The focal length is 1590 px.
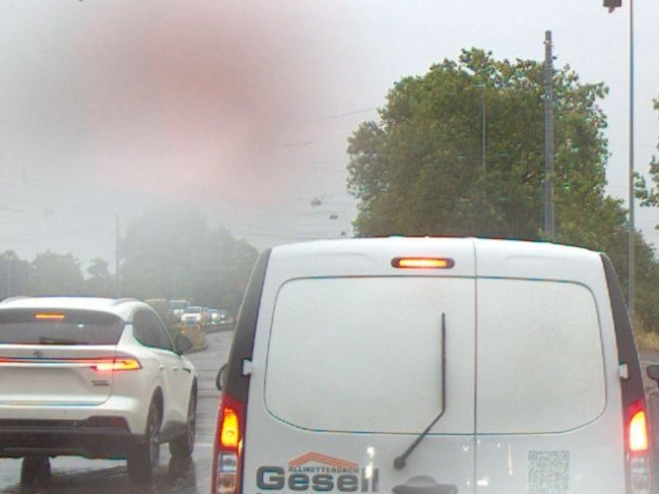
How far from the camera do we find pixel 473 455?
5700mm

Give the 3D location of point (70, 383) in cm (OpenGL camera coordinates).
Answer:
(-229, -116, -1432)

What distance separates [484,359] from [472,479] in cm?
42

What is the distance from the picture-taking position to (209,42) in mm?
5844

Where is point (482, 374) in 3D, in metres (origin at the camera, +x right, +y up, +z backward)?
(0.56, -0.44, -5.75)

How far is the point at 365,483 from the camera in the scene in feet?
18.7

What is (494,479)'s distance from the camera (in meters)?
5.69

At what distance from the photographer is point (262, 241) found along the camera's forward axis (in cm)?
576

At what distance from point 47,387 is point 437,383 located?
910 cm

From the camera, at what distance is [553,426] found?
571 centimetres

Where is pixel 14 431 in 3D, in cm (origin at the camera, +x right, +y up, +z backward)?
(-277, -156, -1430)

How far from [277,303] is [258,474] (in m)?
0.60

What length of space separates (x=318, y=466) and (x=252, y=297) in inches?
25.2

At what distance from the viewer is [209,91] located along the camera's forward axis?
5852mm

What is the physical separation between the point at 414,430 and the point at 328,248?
0.72 meters

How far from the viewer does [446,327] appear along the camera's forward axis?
228 inches

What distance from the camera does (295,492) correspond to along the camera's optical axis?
5.77 m

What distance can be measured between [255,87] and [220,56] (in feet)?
0.56
